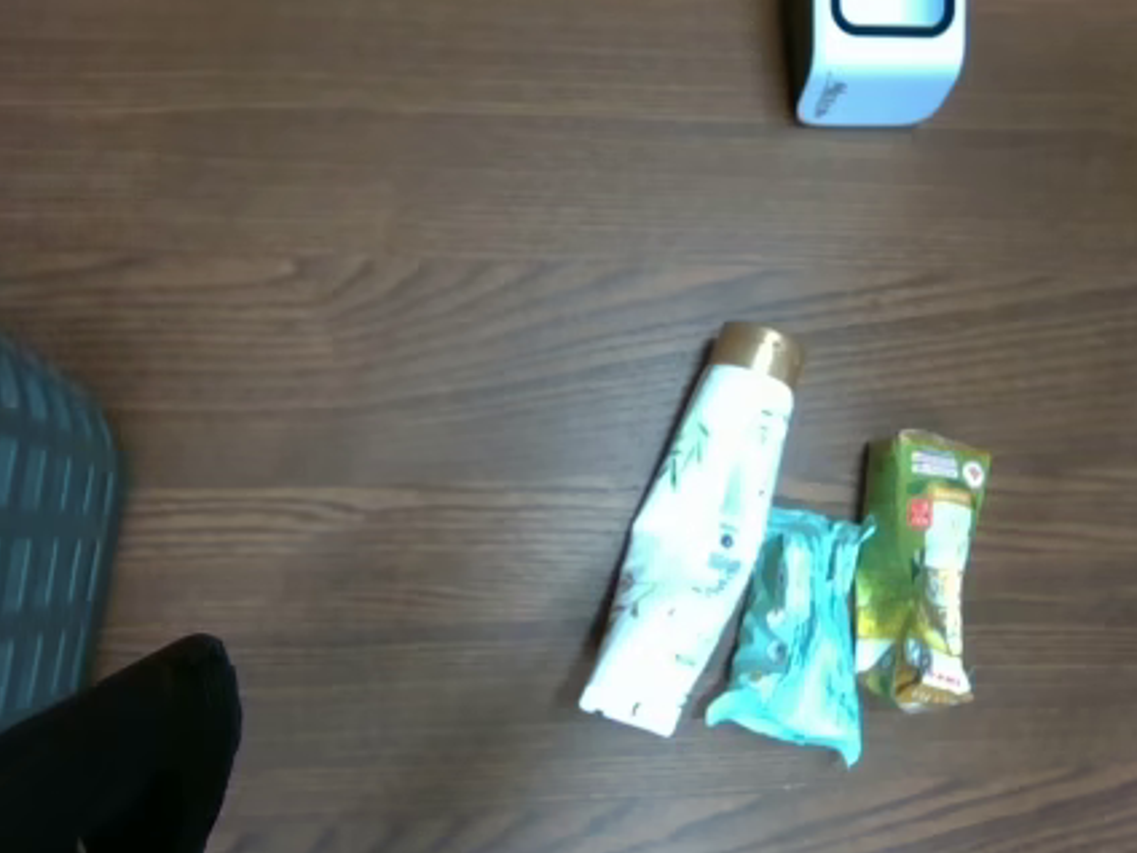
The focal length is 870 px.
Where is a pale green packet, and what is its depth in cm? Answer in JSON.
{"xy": [792, 698], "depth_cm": 42.5}
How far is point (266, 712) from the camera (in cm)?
42.0
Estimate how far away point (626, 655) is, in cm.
40.7
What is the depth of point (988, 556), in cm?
49.3
